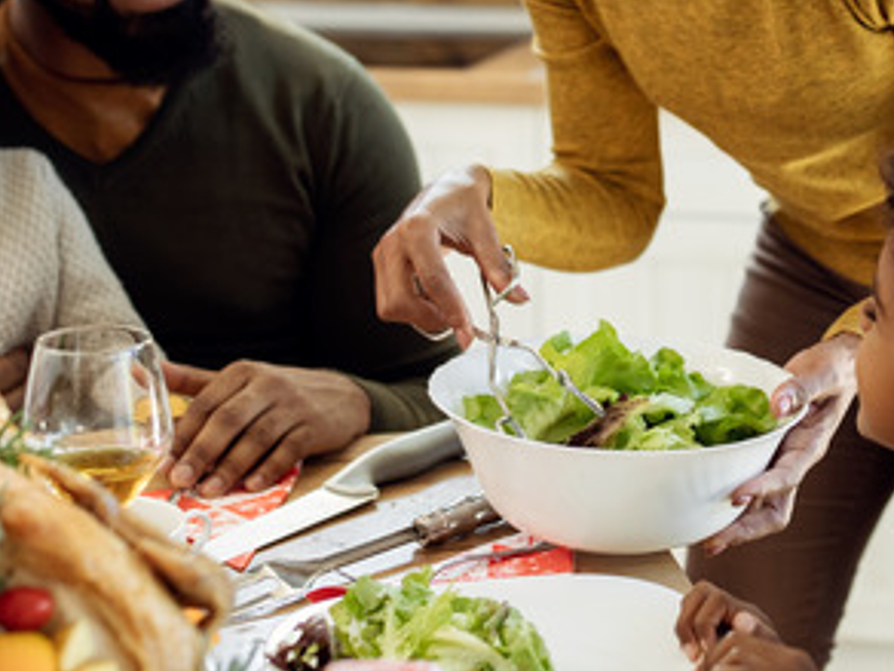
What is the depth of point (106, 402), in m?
1.155
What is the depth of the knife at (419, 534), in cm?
124.6
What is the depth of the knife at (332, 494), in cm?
132.0
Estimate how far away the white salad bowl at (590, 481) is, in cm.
117.4
